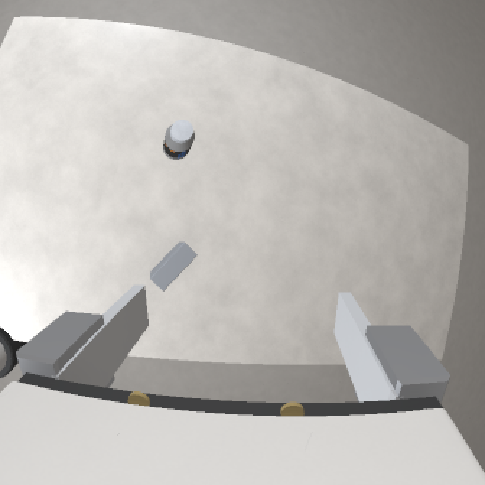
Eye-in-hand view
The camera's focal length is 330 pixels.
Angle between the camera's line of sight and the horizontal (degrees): 74 deg
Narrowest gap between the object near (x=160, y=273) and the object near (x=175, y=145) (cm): 12.8 centimetres
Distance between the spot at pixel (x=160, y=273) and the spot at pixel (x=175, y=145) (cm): 17.5 centimetres
